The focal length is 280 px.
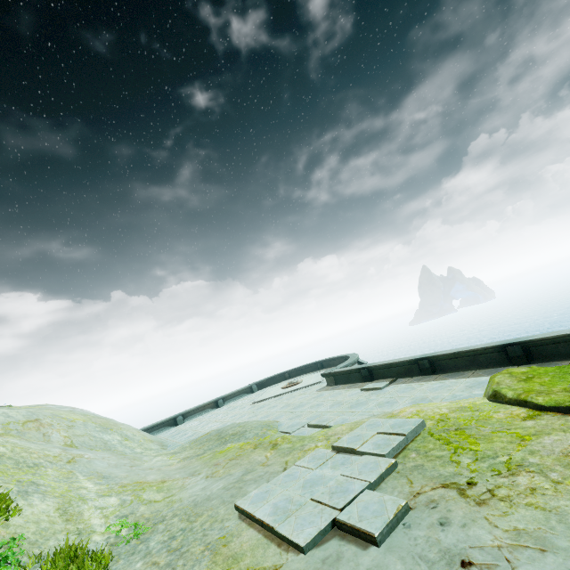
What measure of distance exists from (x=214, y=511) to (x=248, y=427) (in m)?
6.92

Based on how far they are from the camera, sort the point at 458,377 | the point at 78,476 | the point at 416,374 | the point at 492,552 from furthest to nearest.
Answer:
the point at 416,374, the point at 458,377, the point at 78,476, the point at 492,552

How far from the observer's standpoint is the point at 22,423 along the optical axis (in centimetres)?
1315

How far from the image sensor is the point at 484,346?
11547 millimetres

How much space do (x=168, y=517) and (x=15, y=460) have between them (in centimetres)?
552

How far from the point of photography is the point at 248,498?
585 cm

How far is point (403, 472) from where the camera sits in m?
5.18

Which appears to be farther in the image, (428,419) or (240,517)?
(428,419)

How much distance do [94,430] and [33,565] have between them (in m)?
12.1

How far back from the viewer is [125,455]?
11.3 m

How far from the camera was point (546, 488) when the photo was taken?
374 centimetres

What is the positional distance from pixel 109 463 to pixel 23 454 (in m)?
2.49

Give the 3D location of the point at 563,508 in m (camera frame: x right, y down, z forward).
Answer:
(3.29, 2.64, 3.37)

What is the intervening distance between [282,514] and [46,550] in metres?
4.79

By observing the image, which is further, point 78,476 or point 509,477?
point 78,476

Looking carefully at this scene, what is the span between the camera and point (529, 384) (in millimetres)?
6621

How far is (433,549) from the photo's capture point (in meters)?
3.44

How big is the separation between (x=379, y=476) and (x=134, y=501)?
635cm

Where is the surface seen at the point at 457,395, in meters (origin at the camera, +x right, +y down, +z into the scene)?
(5.84, 3.76, 9.66)

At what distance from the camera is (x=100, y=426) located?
1619cm

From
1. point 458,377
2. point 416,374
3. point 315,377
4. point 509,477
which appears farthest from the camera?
point 315,377

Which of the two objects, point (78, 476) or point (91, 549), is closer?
point (91, 549)

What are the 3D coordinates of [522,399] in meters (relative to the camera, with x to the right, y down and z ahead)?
(5.09, 2.45, 6.11)
